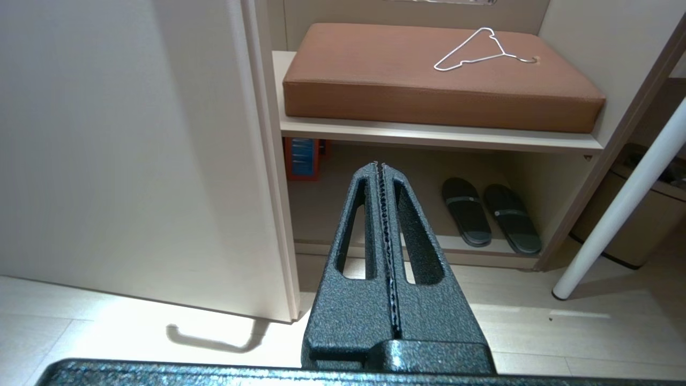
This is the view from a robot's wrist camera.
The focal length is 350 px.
distance from camera to pixel column 663, row 251: 1.048 m
distance from camera to pixel column 501, row 229: 1.016 m
distance from camera to pixel column 318, row 79: 0.748 m
distance from camera to pixel column 107, row 236: 0.751 m
distance from camera to pixel column 123, row 90: 0.504 m
